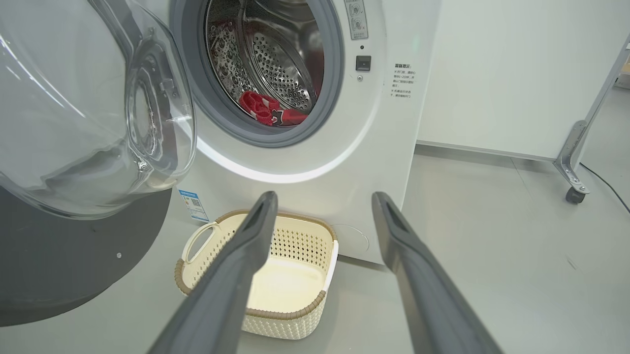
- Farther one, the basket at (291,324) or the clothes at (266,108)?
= clothes
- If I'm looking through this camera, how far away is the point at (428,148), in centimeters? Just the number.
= 101.5
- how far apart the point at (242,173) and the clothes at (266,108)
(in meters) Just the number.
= 0.153
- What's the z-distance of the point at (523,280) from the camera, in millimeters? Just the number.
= 513
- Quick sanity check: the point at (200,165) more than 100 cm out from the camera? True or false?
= false
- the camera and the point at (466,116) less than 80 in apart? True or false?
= true
